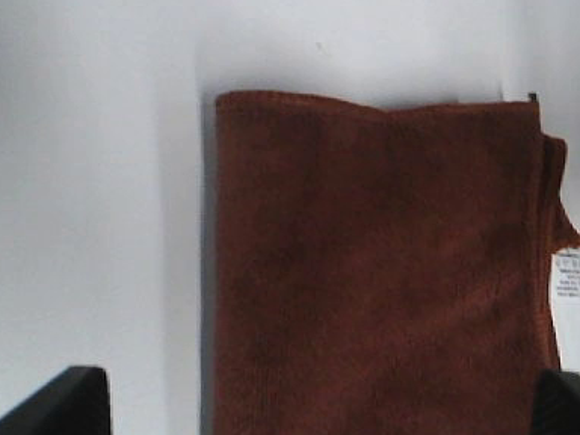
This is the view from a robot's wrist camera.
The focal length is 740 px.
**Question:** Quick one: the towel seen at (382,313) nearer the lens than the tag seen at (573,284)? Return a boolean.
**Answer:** true

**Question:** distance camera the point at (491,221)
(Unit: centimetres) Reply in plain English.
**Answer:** The distance between the lens and the point at (491,221) is 30.5 cm.

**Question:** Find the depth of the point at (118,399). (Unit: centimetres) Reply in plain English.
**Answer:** The z-distance from the camera to the point at (118,399) is 23.5 cm.

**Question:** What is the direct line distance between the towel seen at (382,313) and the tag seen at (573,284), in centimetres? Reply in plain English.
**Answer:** The tag seen at (573,284) lies at a distance from the towel seen at (382,313) of about 11.6 cm.

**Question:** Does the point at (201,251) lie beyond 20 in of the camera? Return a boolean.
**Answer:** false

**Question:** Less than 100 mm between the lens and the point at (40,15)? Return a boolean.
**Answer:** false

